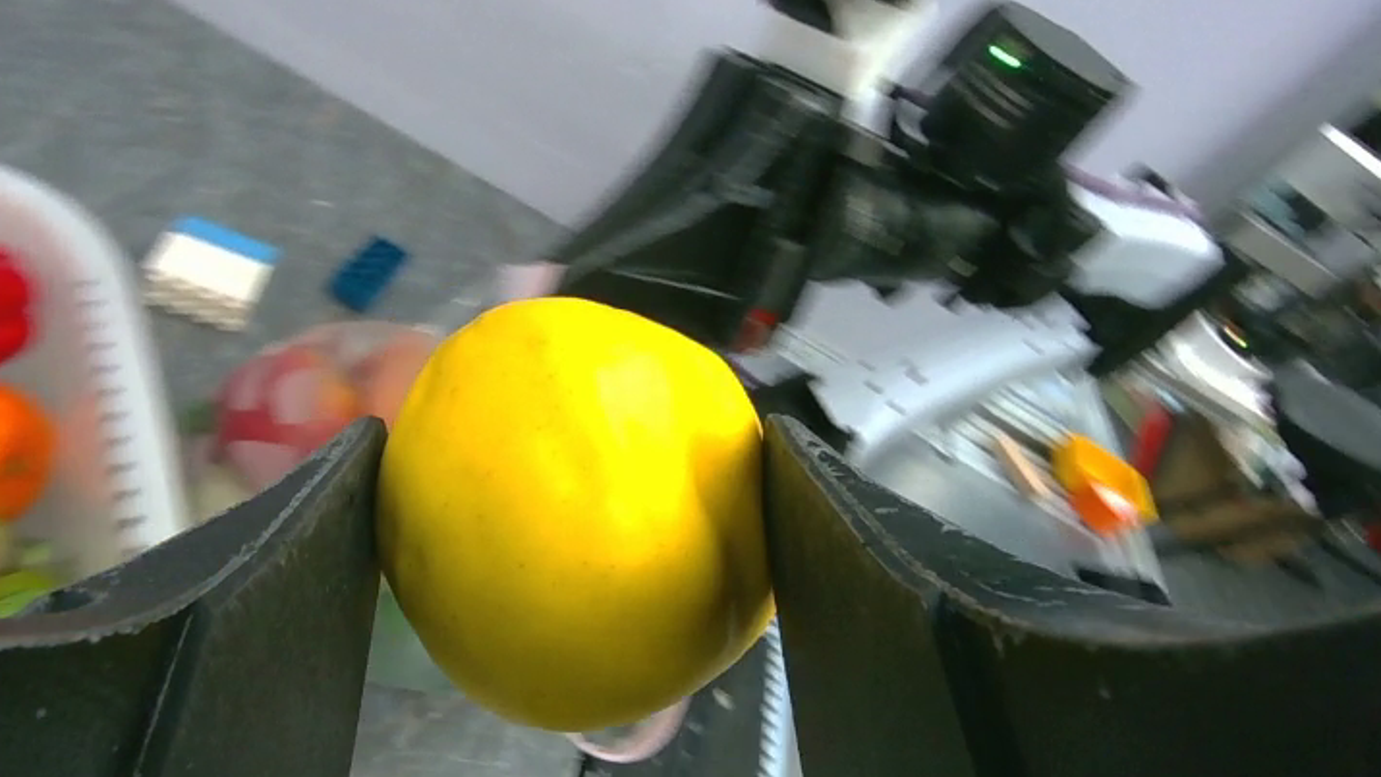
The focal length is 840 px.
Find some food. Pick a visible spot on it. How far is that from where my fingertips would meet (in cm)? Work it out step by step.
Where the fingertips would meet: pixel (575, 432), depth: about 14.9 cm
Food: pixel (570, 532), depth: about 11.2 cm
Ahead = object depth - fingertip depth = 11.2 - 14.9 = -3.7 cm
Right of the fingertips: about 0.0 cm
Down from the fingertips: about 0.9 cm
Total distance = sqrt(ahead^2 + right^2 + down^2) = sqrt((-3.7)^2 + 0.0^2 + 0.9^2) = 3.8 cm
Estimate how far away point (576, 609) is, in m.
0.110
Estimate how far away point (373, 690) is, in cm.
44.8
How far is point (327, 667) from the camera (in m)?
0.103
